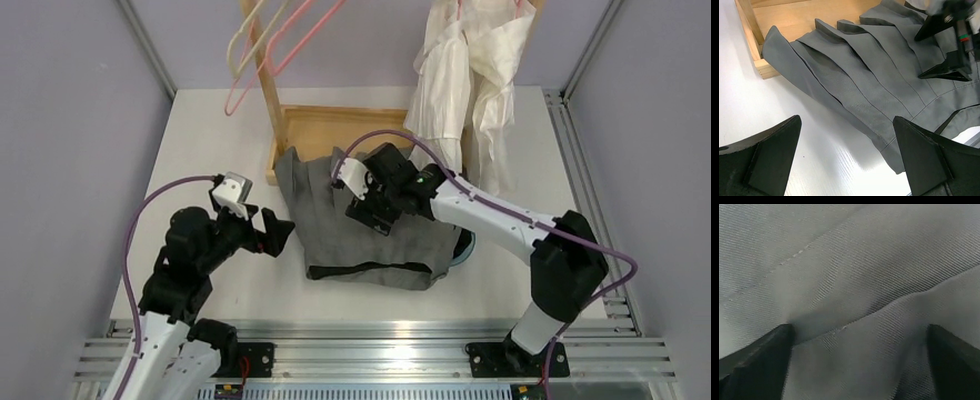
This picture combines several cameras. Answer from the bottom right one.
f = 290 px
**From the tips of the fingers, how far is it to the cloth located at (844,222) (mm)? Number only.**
55

